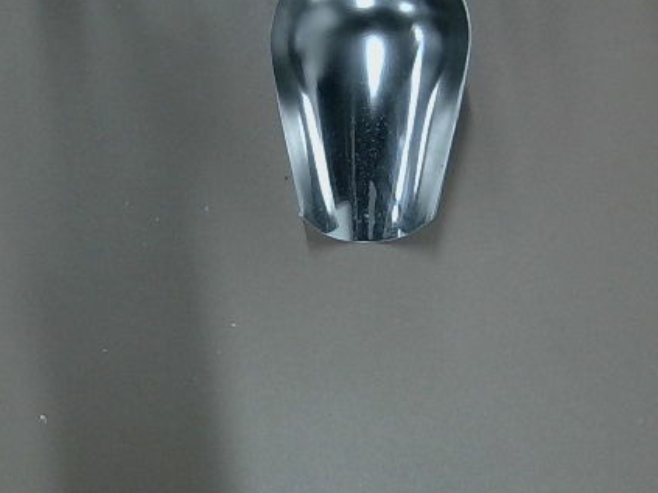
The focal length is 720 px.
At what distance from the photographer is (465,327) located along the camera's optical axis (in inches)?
15.06

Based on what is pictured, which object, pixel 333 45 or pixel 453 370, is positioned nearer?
pixel 333 45

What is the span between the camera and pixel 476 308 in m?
0.383

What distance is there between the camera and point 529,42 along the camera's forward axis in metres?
0.383

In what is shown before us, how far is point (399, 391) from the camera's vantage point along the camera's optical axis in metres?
0.383

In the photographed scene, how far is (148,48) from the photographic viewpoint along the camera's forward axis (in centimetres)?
38.5

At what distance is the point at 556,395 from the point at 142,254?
232 mm

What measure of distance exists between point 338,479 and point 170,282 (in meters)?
0.138

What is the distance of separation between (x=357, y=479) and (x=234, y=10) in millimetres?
259

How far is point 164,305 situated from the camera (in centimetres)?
38.4

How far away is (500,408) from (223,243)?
0.170m

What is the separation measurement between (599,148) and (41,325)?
31.2cm

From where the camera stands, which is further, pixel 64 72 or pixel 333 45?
pixel 64 72

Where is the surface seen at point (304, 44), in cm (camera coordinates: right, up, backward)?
(-1.2, 9.9, -34.9)

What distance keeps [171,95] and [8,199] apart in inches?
4.14

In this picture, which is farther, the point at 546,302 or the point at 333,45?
the point at 546,302

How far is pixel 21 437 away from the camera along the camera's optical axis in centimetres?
38.4

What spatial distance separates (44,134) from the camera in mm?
385

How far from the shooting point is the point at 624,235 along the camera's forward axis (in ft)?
1.254

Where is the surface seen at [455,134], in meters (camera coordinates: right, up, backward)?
(0.067, 0.060, -0.385)

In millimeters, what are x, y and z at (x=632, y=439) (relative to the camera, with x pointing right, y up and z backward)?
(158, -101, -381)
